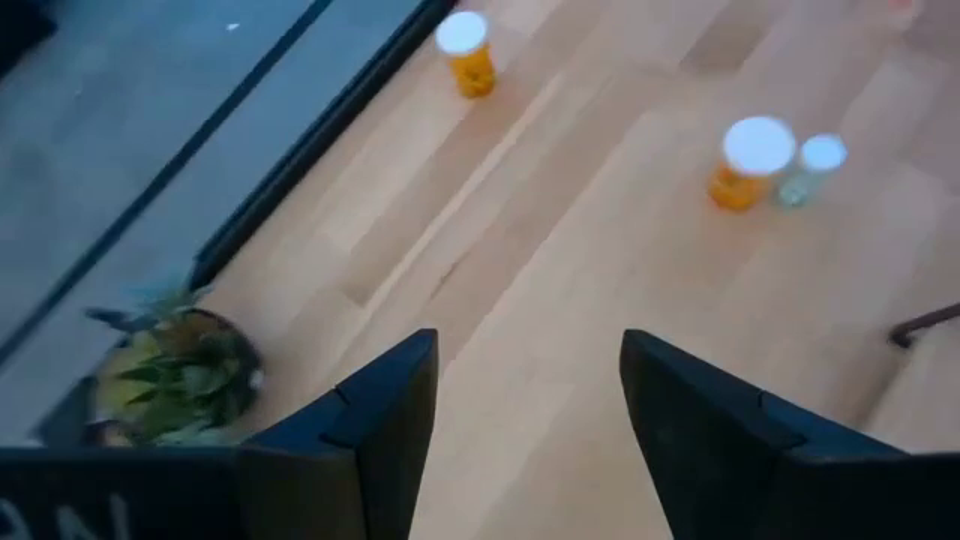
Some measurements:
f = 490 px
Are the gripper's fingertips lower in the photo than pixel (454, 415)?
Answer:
No.
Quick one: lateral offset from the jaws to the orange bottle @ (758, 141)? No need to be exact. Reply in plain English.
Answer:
My estimate is 0.18 m to the right.
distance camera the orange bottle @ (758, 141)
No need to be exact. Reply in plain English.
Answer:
The camera is 0.34 m from the orange bottle @ (758, 141).
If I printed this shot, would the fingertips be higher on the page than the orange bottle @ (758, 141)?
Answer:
No.
